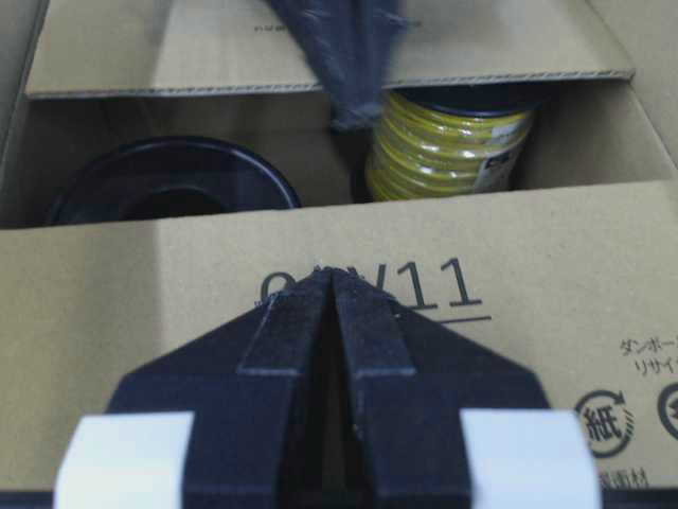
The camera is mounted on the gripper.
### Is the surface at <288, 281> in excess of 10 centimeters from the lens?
Yes.

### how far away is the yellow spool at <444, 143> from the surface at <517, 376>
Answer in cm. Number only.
18

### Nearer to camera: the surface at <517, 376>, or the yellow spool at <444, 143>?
surface at <517, 376>

